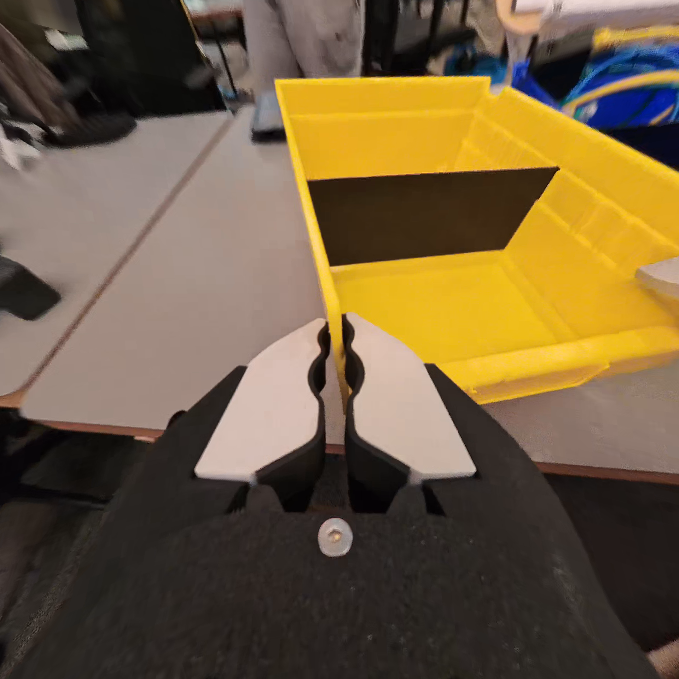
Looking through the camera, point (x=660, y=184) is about 6.4 inches away.
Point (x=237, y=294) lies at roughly 12.8 inches from the camera.
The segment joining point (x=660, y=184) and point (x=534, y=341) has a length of 4.4 inches.
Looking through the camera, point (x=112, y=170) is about 22.5 inches away.
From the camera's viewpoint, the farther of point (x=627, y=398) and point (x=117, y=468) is point (x=117, y=468).
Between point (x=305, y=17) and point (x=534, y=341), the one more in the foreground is point (x=534, y=341).
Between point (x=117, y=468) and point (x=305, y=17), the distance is 58.5 inches.
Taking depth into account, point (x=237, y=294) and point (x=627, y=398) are 14.4 inches apart.
